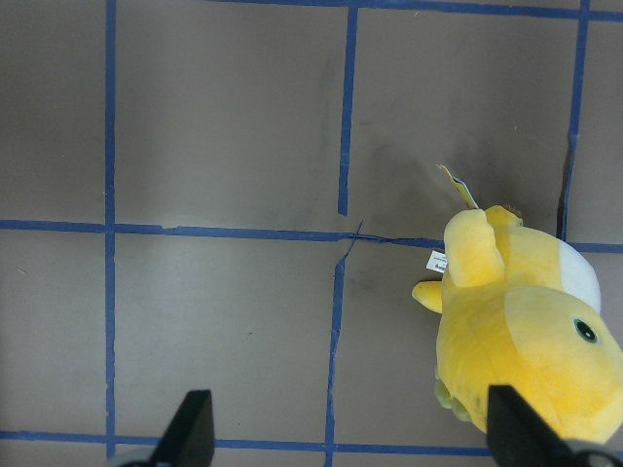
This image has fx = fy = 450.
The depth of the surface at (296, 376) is 0.488 metres.
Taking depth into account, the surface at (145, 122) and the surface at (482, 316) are 0.367 metres apart.
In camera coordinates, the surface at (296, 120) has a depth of 0.462 metres.
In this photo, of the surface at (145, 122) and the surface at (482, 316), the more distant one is the surface at (145, 122).
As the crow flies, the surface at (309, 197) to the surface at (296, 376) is 0.193 metres.
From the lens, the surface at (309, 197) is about 0.470 metres away.
